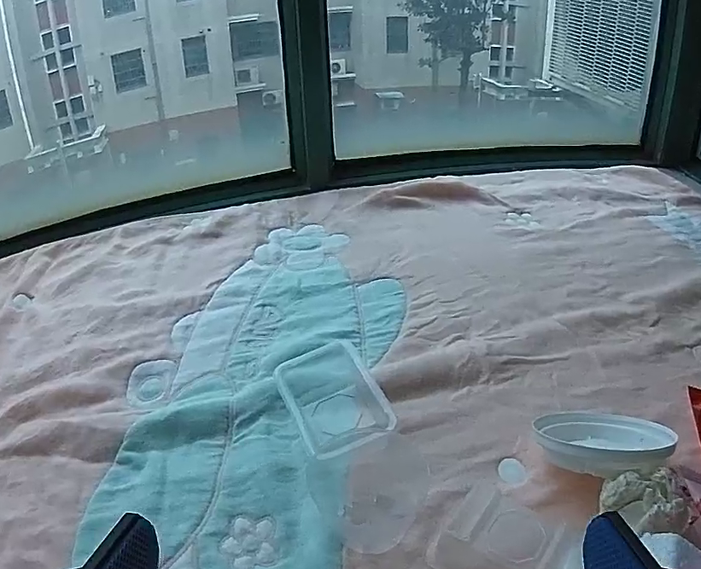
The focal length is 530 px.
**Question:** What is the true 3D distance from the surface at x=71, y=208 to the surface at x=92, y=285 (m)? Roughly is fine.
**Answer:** Approx. 0.19 m.

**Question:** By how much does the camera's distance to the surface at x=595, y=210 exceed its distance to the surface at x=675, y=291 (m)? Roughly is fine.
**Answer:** Approx. 0.16 m.

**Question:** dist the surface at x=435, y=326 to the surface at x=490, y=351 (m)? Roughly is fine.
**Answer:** Approx. 0.06 m.

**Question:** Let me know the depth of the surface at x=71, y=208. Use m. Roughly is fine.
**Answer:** Approx. 0.65 m.

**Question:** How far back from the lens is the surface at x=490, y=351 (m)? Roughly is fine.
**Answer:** Approx. 0.40 m.

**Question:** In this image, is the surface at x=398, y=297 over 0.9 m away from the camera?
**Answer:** Nope.

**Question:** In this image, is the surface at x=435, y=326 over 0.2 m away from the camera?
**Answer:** Yep.

